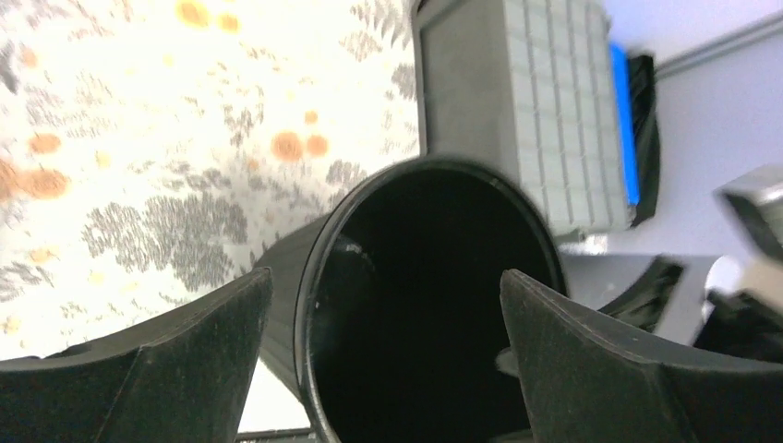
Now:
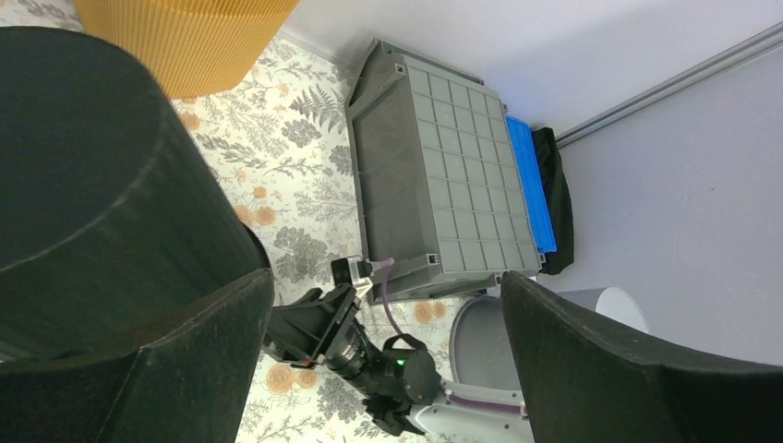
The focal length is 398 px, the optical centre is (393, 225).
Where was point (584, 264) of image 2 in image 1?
[668, 218]
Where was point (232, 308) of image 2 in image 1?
on the gripper
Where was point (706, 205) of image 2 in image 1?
out of view
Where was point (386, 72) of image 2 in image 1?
out of view
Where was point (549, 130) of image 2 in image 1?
[648, 59]
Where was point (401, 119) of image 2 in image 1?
[484, 33]
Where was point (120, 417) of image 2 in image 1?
on the gripper
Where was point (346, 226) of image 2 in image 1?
hidden
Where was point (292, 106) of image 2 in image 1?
[350, 13]
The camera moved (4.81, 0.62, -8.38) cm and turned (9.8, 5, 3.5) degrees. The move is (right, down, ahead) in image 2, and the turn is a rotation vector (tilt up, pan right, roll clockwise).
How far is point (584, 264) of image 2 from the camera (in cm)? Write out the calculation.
Same point in image 1: (668, 218)
Lens distortion: small
Corrected for the turn = (668, 218) rotated by (-9.8, -5, -3.5) degrees = (623, 270)
Shift in x = 623 - 584 = 39 px
Pixels from centre = 623 - 393 = 230 px
Depth = (focal length × move right - pixels from centre × move ahead) / shift = (398 × 4.81 - 230 × (-8.38)) / 39 = (1914.38 - (-1927.4)) / 39 = 3841.78 / 39 = 98.5 cm
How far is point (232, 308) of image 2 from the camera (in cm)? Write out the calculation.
Same point in image 1: it moves with the camera, so can't triangulate
Depth by eye ≈ 11.1 cm
